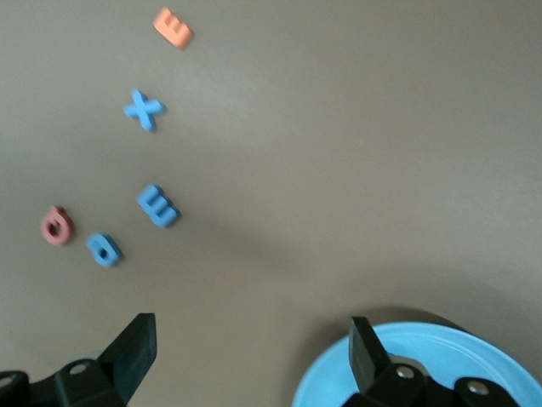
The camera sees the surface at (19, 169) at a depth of 354 millimeters.
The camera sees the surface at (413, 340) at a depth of 258 millimeters.
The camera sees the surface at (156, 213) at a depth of 308 millimeters.
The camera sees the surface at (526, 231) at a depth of 246 millimeters.
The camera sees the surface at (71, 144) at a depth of 337 millimeters.
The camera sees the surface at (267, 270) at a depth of 294 millimeters.
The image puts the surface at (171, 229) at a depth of 315 millimeters.
